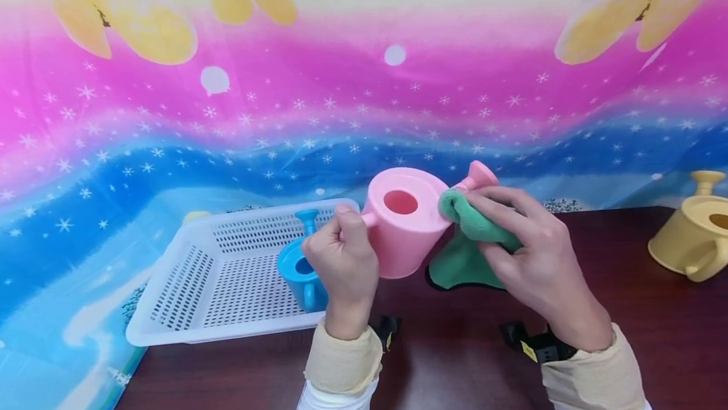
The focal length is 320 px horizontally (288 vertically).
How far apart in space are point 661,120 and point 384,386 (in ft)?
2.054

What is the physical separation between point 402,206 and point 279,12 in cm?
30.5

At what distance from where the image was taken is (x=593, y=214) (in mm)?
686

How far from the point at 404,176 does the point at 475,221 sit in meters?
0.091

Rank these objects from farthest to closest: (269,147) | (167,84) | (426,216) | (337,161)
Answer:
(337,161), (269,147), (167,84), (426,216)

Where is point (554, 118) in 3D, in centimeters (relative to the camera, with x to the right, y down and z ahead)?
(27.2, -13.8, 44.4)

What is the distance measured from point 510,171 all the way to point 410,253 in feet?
1.102

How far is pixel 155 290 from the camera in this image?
19.75 inches

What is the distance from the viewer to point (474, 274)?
0.366 m

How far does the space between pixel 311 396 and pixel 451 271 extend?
0.665 feet

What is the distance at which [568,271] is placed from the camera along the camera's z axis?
26.7 centimetres

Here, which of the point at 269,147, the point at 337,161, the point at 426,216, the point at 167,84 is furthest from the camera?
the point at 337,161

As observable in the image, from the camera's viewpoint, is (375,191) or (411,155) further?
(411,155)

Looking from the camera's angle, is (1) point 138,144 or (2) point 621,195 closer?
(1) point 138,144

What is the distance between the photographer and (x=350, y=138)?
0.547 m

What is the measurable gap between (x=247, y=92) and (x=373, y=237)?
31.6cm

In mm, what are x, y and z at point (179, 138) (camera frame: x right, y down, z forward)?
(-294, -118, 509)

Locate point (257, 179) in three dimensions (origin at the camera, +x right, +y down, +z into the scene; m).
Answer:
(-0.188, -0.050, 0.564)

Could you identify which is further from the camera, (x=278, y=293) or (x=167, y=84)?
(x=278, y=293)

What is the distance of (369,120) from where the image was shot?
513 millimetres

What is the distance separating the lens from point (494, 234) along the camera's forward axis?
0.291 meters

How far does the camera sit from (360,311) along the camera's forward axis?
0.308m

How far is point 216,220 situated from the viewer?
2.069ft
